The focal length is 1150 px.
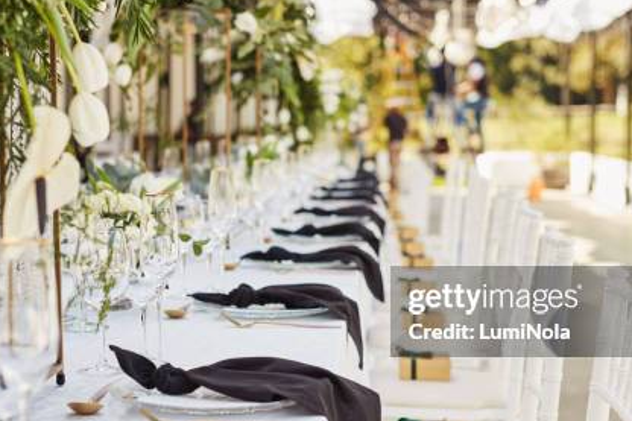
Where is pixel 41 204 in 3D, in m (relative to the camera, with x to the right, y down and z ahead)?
(-0.33, -0.01, 1.37)

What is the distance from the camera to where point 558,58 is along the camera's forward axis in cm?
3022

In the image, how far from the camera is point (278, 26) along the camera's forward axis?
5.08 metres

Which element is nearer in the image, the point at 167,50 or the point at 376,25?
the point at 167,50

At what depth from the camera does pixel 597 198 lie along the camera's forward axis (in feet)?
52.7

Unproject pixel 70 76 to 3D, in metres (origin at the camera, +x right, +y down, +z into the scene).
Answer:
(-0.32, -0.18, 1.51)

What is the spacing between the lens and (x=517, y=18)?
12.8 m

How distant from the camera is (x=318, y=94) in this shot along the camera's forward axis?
7210 mm

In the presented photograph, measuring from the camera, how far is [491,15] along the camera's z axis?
40.0 feet

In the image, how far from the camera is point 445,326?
4.26 meters

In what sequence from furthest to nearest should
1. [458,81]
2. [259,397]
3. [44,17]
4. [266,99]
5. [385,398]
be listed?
1. [458,81]
2. [266,99]
3. [385,398]
4. [259,397]
5. [44,17]

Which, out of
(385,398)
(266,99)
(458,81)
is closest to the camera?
(385,398)

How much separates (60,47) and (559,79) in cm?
2989

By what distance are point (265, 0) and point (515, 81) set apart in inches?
1042

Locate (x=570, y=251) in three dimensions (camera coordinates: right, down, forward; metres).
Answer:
(0.55, 0.09, 2.48)

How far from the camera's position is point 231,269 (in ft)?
10.5

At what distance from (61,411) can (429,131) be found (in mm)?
21208

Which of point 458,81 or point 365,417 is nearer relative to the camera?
point 365,417

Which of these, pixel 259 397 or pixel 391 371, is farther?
pixel 391 371

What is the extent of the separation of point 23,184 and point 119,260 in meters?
0.67

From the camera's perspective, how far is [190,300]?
261 cm

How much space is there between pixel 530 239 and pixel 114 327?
129 centimetres

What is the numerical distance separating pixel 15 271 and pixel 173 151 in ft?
11.6
